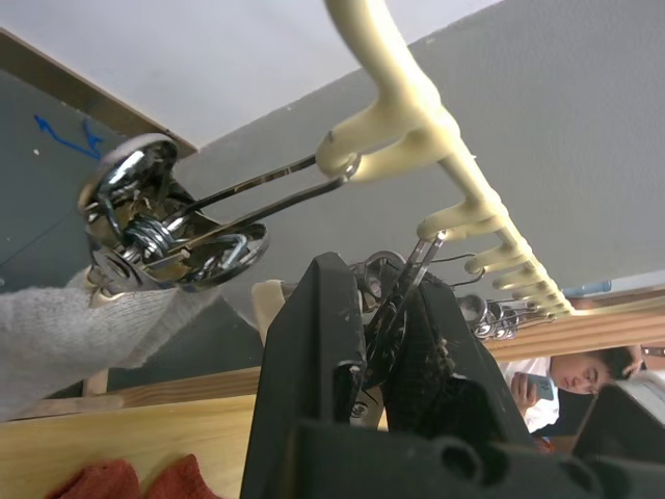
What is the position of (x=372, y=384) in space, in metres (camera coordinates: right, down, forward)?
(0.008, 0.025, 0.079)

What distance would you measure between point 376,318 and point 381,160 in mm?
33

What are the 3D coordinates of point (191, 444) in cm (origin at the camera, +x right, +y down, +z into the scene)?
(-10.4, 14.2, 30.1)

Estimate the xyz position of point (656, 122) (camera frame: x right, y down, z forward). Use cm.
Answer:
(44.4, -18.0, 55.0)

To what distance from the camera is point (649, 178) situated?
569 mm

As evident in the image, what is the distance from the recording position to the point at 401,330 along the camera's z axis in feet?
0.260

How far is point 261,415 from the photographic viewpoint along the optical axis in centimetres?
6.5

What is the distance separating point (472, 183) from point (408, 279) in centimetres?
2.8

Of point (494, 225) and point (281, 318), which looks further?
point (494, 225)

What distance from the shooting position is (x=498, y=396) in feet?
0.201

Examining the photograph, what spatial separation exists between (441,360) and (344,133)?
0.049m

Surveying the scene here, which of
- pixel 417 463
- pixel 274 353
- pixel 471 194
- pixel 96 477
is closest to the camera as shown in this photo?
pixel 417 463

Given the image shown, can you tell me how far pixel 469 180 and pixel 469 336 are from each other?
38 millimetres

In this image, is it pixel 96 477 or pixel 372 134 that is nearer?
pixel 372 134

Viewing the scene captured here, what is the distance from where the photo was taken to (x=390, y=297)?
8.2cm

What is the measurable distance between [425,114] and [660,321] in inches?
16.38

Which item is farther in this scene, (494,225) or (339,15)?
(494,225)

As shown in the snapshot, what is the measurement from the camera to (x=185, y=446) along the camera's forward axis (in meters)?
0.296

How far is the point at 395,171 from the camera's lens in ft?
0.287

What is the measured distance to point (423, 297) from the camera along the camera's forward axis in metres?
0.079

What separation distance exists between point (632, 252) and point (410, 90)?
67.5cm

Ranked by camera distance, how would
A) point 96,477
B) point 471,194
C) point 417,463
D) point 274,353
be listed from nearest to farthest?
point 417,463
point 274,353
point 471,194
point 96,477

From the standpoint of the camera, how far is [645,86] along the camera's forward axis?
55.6cm
